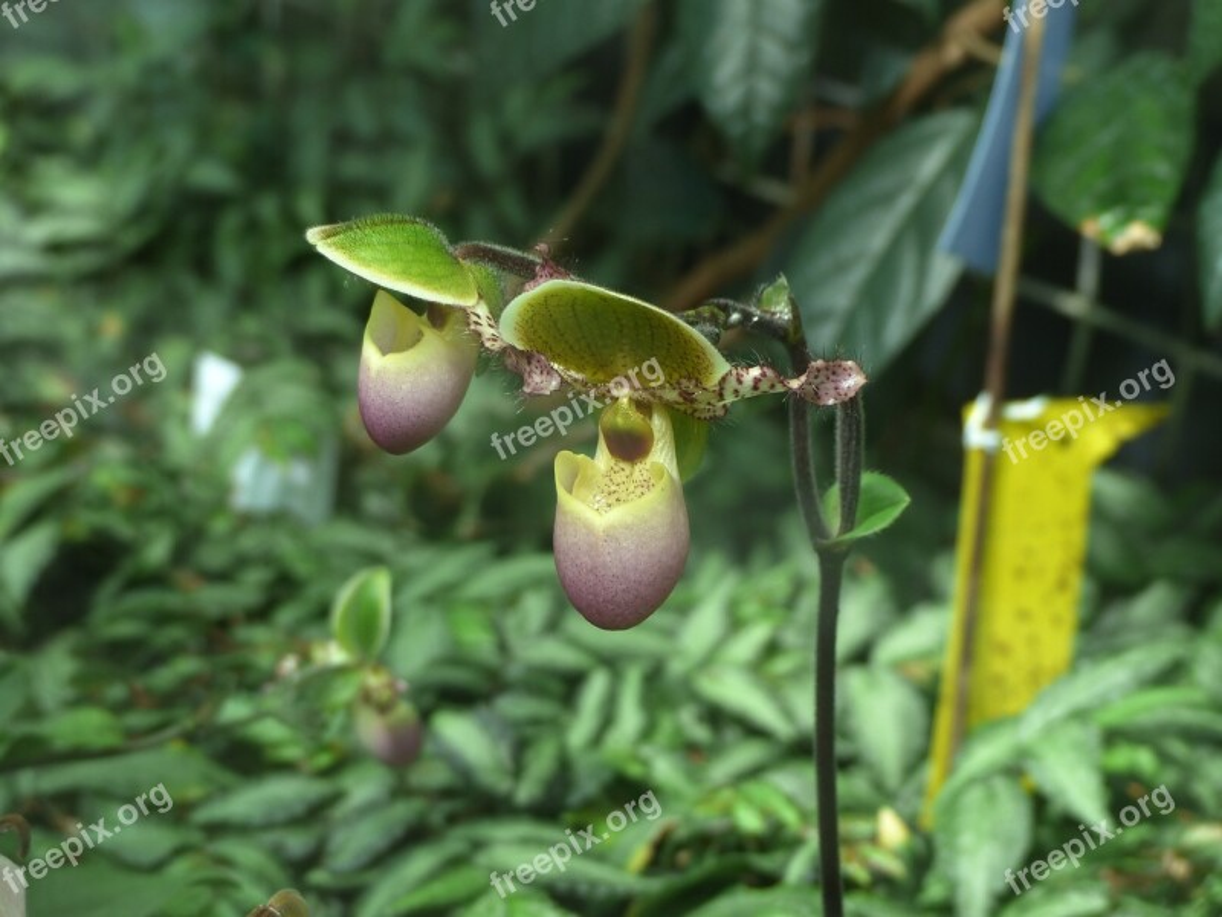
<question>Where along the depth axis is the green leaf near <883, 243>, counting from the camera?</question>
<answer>109.5 centimeters</answer>
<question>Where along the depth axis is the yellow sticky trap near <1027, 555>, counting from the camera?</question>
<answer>88.9 centimeters</answer>
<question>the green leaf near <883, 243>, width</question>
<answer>8.5 centimeters</answer>
